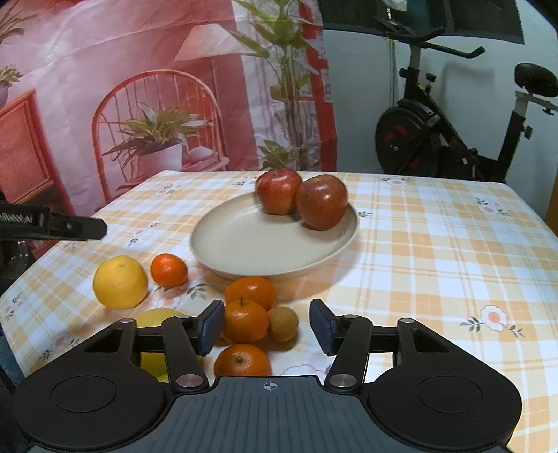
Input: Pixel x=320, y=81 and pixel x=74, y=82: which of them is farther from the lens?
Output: pixel x=320, y=81
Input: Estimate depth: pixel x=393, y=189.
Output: 388 mm
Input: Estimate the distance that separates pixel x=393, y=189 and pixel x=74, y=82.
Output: 834 mm
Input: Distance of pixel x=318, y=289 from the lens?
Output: 237 mm
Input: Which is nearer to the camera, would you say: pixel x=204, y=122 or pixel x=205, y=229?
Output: pixel x=205, y=229
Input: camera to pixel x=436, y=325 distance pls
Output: 172 mm
